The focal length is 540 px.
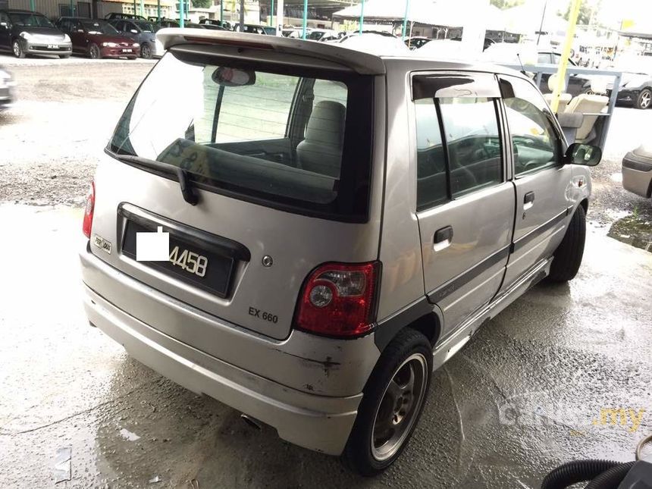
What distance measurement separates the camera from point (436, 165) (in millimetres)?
2359

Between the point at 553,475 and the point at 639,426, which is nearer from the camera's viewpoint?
the point at 553,475

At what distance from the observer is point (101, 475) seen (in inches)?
91.8

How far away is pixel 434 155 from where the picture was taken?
236cm

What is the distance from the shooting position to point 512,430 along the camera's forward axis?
2859 mm

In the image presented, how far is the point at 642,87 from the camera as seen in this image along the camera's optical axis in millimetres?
17703

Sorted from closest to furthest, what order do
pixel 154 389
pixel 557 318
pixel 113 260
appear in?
pixel 113 260
pixel 154 389
pixel 557 318

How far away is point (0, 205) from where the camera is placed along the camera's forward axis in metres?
5.34

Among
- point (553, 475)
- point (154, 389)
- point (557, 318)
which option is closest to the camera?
point (553, 475)

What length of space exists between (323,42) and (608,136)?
12.3m

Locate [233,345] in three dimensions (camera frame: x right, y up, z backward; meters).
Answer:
(-0.35, -0.39, -2.05)

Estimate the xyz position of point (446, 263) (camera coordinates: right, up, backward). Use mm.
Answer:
(551, -86, -2441)

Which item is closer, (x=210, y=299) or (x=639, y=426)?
(x=210, y=299)

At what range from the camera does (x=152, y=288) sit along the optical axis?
89.1 inches

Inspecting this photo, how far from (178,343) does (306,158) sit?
92 cm

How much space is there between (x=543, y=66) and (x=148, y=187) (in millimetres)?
10590

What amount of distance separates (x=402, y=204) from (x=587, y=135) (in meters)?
9.34

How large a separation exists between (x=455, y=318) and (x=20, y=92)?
12071mm

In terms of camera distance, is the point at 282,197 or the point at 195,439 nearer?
the point at 282,197

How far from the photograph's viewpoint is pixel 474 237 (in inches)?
104

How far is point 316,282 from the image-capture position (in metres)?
1.92

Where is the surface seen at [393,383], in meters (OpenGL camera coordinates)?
(0.30, -0.62, -2.38)

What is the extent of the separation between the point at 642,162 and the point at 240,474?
6377mm
